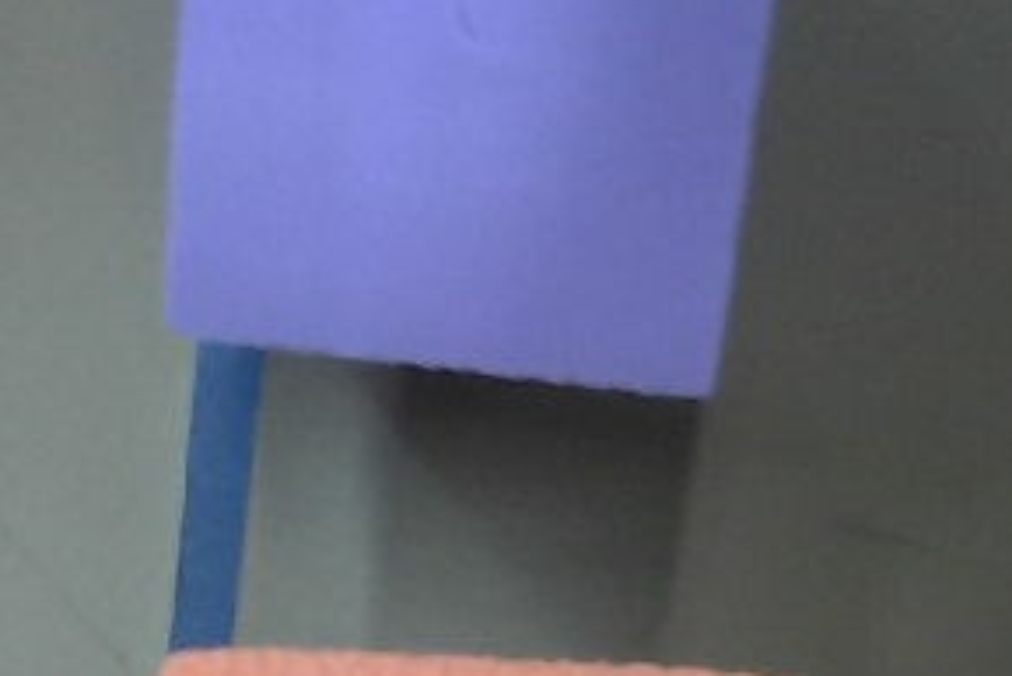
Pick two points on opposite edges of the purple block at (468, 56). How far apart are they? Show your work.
True size ≈ 5.9 cm
Edges: (178, 30), (764, 83)
Size in the image = sqrt((764 - 178)^2 + (83 - 30)^2) = 588 px
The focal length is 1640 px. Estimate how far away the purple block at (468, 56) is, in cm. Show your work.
Depth = focal length * true size / size in the image = 1640 * 5.9 / 588 = 16.5 cm
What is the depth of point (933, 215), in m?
0.23
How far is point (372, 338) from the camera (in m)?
0.17
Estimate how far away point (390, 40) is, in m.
0.17
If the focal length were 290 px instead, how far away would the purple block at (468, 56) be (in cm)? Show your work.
Depth = focal length * true size / size in the image = 290 * 5.9 / 588 = 2.9 cm
